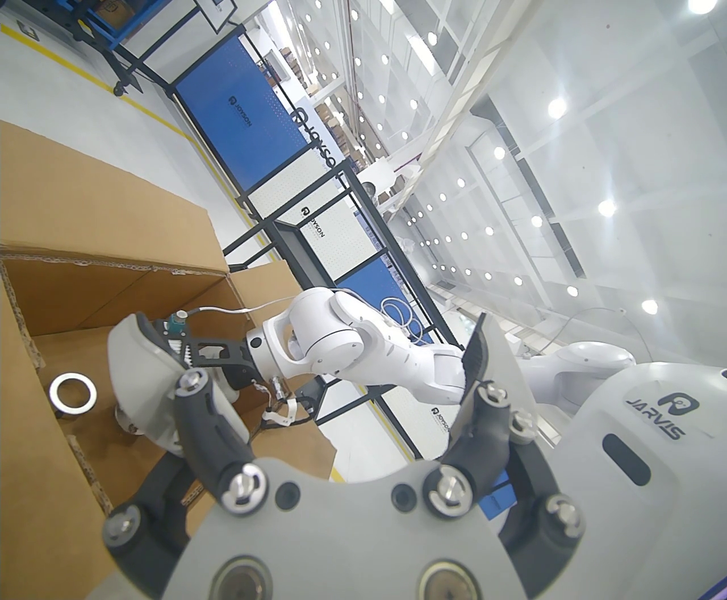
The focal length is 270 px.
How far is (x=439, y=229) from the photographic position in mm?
6028

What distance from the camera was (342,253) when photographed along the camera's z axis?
10.000 ft

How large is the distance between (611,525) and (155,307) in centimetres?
63.2

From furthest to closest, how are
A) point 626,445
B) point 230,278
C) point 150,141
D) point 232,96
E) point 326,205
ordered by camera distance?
point 232,96, point 150,141, point 326,205, point 230,278, point 626,445

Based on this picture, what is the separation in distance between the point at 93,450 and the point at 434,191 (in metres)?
6.468

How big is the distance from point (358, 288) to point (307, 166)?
4.802 feet

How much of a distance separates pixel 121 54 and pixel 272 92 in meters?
1.360

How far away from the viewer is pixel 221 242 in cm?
216.0

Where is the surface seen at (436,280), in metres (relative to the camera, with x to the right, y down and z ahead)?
(2.071, -0.550, 6.331)

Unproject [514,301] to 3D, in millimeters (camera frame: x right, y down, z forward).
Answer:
(3792, -60, 6094)

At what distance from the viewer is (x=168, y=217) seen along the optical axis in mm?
358

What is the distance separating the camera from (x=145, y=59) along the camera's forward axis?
2233mm

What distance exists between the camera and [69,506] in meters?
0.138

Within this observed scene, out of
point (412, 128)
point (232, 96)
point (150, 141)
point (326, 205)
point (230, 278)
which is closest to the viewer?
point (230, 278)

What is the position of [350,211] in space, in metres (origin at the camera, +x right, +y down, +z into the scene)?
(0.033, -1.011, 2.955)

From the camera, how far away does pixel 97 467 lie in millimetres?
276

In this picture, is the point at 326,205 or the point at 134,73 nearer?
the point at 326,205

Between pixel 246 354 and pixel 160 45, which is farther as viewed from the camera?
pixel 160 45

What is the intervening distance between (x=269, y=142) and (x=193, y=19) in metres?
1.249

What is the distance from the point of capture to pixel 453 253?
20.029ft

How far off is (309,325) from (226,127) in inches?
135.35

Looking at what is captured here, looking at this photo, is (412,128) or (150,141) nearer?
(150,141)

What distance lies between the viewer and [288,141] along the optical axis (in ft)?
9.411
